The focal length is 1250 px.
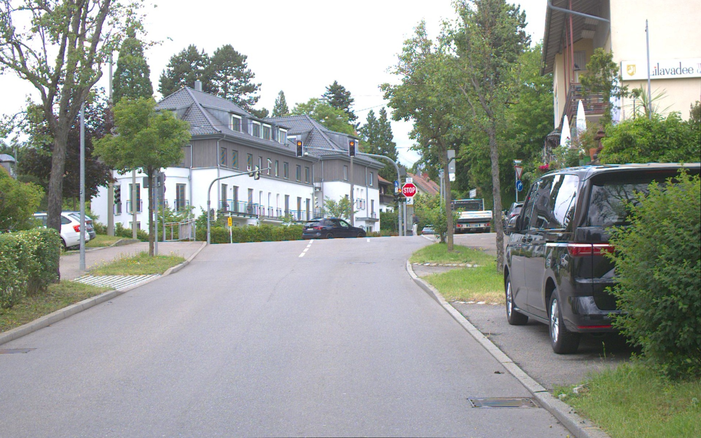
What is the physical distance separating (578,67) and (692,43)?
10975 mm

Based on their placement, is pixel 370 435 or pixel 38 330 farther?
pixel 38 330

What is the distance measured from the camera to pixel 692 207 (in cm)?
903

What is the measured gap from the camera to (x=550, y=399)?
9.90 m

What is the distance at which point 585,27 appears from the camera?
47.3 meters

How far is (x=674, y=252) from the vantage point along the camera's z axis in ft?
29.3

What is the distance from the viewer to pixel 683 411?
26.8ft

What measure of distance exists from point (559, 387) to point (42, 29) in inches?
646

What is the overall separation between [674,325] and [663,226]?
0.73 metres

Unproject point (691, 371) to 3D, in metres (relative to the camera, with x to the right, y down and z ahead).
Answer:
(2.54, 1.15, 9.24)

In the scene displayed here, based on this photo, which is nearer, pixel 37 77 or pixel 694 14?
pixel 37 77

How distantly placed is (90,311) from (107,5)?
5.65 meters

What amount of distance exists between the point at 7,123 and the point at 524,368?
45.8 feet

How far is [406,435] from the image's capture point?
8.48m

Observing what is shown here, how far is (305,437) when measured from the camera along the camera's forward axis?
8.45 meters

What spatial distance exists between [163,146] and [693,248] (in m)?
25.5

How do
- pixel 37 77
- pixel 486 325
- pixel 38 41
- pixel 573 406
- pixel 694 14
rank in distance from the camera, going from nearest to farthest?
pixel 573 406 → pixel 486 325 → pixel 37 77 → pixel 38 41 → pixel 694 14

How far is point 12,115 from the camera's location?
74.2ft

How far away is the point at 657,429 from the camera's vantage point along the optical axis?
25.3 ft

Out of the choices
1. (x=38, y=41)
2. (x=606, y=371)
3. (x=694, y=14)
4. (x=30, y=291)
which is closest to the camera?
(x=606, y=371)

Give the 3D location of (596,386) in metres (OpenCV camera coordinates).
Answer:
(1.93, 1.33, 9.73)

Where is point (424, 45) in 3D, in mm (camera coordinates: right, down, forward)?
(2055, -4514, 33713)
